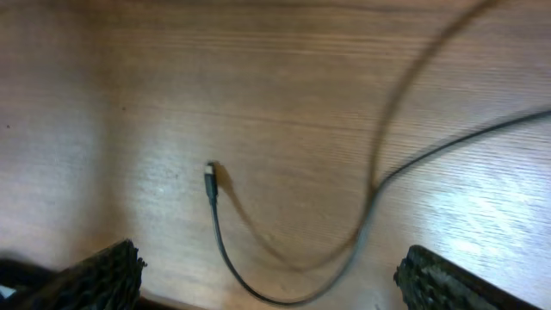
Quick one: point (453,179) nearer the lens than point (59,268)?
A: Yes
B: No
A
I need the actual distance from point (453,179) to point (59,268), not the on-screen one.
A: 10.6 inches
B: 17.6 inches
B
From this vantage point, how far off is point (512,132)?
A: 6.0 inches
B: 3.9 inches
A
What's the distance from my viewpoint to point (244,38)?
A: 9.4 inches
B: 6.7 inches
B
